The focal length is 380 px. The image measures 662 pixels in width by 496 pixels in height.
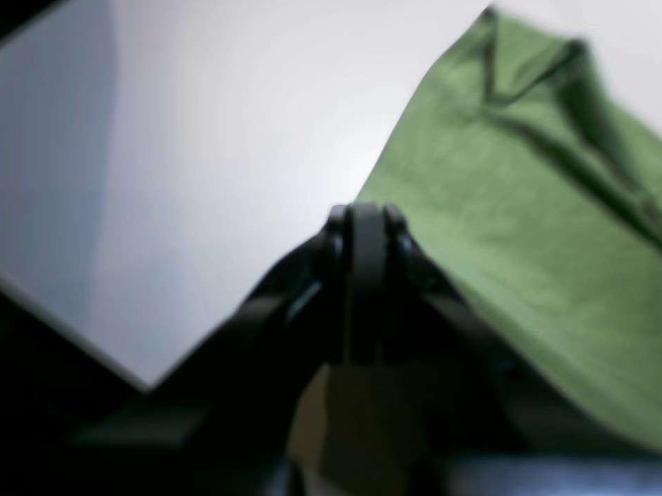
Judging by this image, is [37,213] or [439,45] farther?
[439,45]

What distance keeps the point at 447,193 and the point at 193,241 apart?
0.167 metres

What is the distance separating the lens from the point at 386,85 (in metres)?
0.283

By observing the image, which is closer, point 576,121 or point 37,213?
point 37,213

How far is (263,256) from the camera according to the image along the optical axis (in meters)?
0.225

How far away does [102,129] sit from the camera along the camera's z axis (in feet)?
0.764

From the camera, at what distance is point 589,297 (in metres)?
0.255

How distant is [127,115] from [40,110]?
0.046 m

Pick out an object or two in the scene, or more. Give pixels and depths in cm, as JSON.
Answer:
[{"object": "cloth", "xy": [530, 241], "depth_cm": 25.8}]

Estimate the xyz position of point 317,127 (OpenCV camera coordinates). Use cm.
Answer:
(-0.9, -8.2, 26.0)

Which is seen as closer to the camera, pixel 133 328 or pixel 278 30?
pixel 133 328

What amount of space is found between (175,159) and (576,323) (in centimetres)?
28.5

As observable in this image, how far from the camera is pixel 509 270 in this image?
0.253 m

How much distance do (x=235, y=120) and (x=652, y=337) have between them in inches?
12.89

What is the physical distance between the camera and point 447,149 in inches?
10.62

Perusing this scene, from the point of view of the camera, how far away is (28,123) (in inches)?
8.90

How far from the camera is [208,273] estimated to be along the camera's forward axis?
0.705 feet

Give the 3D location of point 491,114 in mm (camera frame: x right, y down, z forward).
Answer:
(126, -104, 288)
